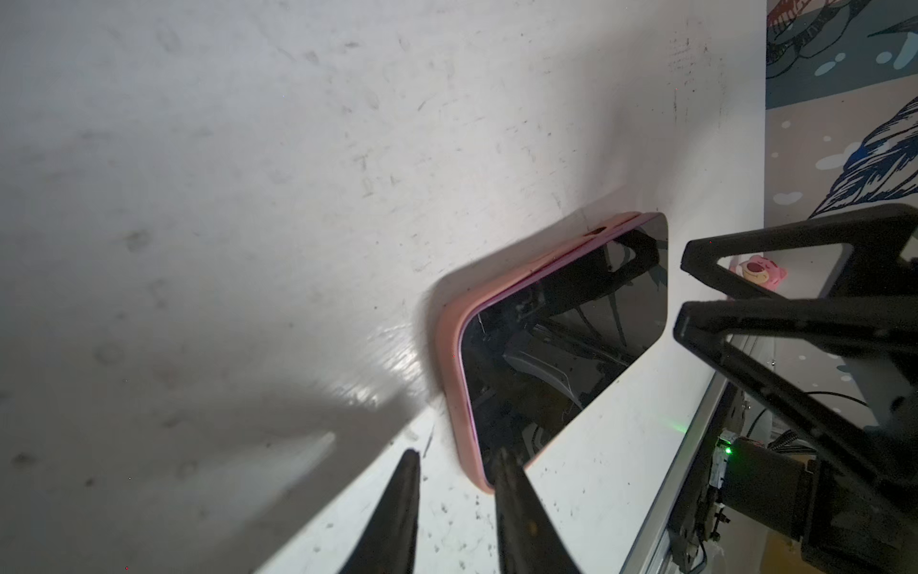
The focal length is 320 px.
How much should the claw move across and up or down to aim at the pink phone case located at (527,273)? That's 0.028 meters right and 0.036 meters up.
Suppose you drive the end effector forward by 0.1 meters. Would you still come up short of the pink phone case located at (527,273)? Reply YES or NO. NO
